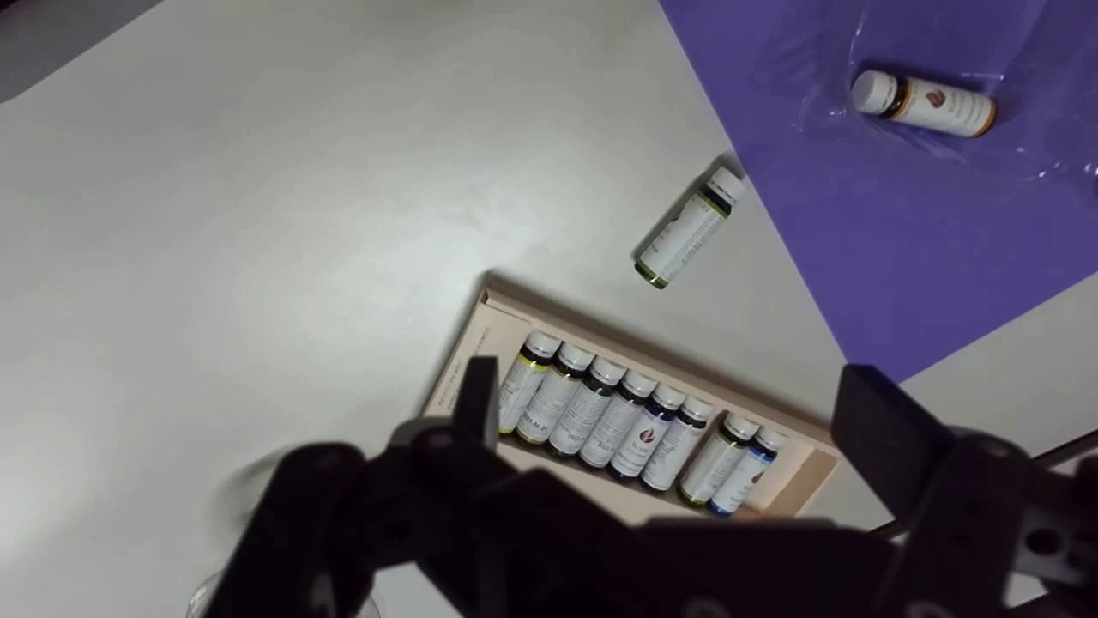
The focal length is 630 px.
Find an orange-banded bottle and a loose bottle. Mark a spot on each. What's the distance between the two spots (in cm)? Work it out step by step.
Orange-banded bottle: pixel (944, 107), depth ≈ 35.0 cm
Loose bottle: pixel (686, 233), depth ≈ 37.3 cm
Difference across the image ≈ 15.3 cm
Depth difference = 37.3 - 35.0 = 2.3 cm
Distance = sqrt(difference across the image^2 + depth difference^2) = sqrt(15.3^2 + 2.3^2) = 15.5 cm
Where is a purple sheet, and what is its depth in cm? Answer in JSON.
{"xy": [892, 275], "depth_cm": 42.2}
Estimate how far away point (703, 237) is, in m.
0.378
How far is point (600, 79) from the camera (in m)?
0.348
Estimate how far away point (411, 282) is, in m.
0.386
